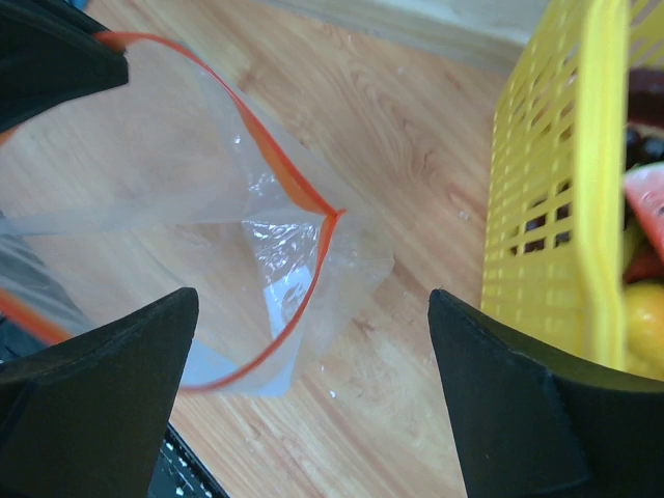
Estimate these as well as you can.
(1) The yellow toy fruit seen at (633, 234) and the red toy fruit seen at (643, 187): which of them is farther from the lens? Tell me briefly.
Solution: My answer is the yellow toy fruit.
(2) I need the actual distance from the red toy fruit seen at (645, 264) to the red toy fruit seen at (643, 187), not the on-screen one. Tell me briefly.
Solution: Roughly 7.9 cm.
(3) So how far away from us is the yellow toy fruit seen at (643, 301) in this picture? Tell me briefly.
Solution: 34.2 cm from the camera.
